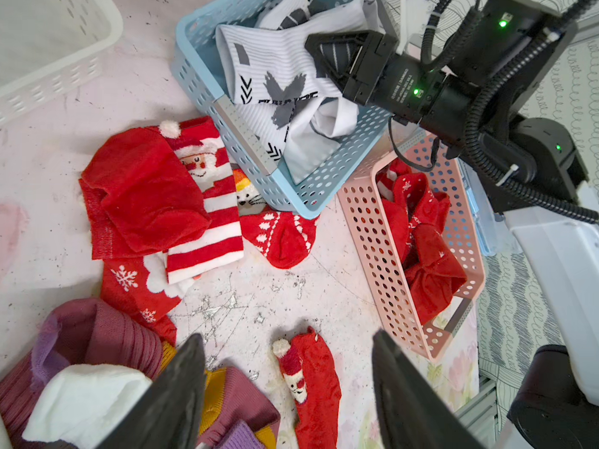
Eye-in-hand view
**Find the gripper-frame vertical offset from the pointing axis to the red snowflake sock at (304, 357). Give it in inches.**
10.5 in down

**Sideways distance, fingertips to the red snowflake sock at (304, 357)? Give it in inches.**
0.8 in to the right

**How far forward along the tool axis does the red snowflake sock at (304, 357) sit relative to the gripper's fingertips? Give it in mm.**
roughly 177 mm

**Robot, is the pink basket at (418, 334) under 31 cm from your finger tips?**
no

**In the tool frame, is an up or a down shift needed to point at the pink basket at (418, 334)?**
down

